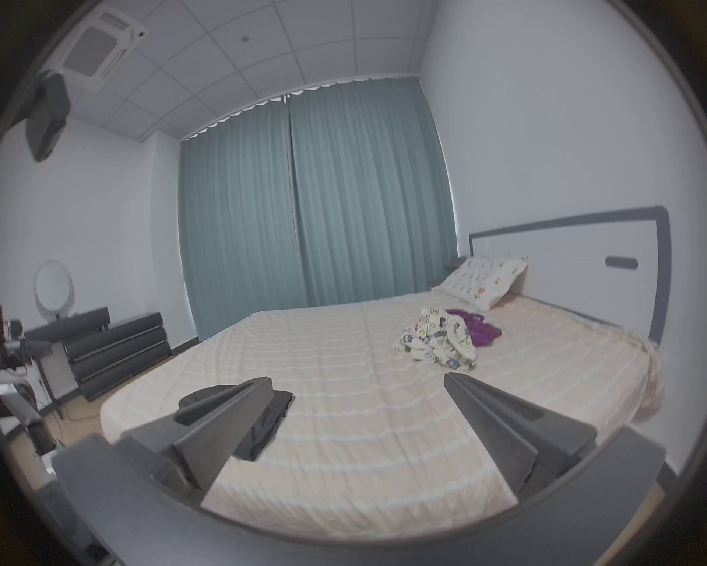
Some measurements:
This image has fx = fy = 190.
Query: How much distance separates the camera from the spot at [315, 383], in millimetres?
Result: 563 millimetres
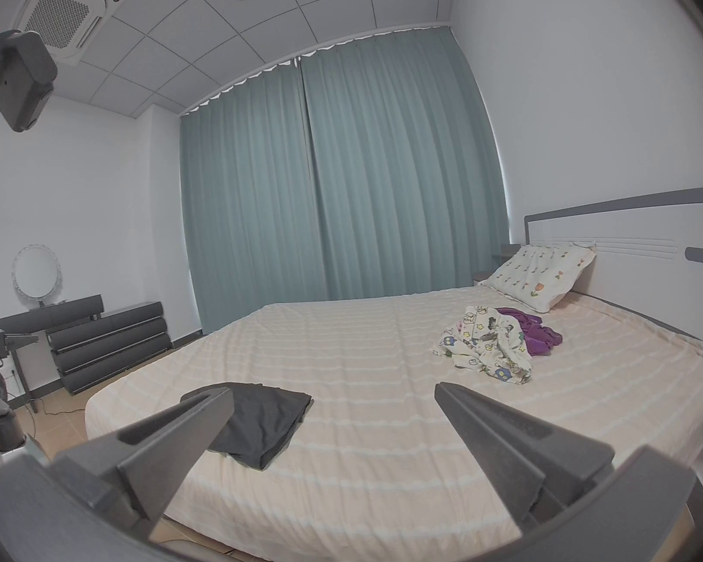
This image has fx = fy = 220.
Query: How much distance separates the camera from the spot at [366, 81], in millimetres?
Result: 1654 millimetres
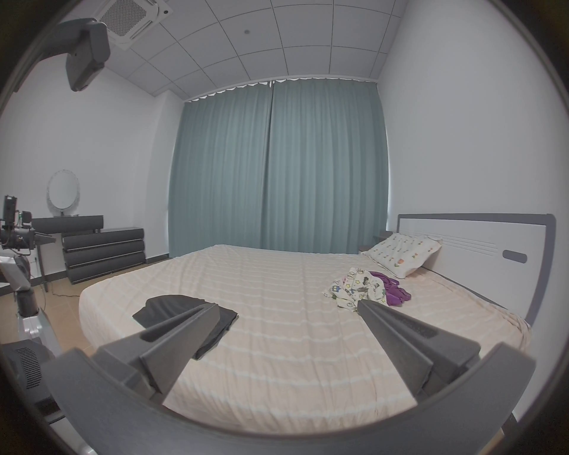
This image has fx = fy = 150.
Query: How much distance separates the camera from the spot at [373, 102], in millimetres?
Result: 1606 millimetres
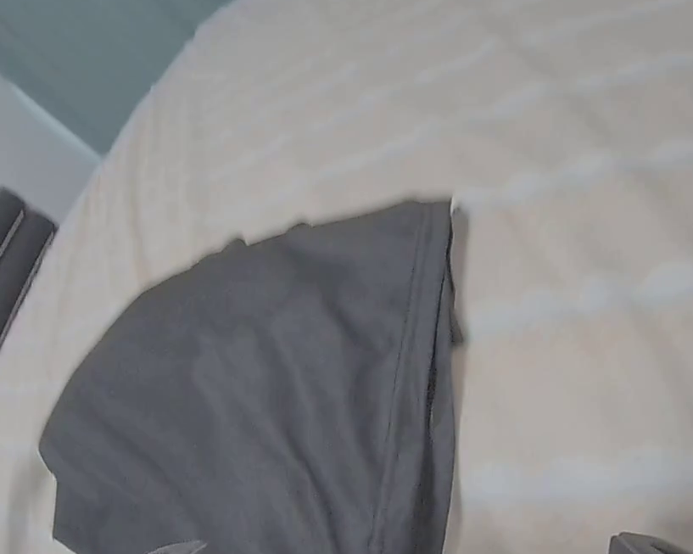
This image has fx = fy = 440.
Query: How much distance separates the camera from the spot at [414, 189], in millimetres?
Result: 271 millimetres
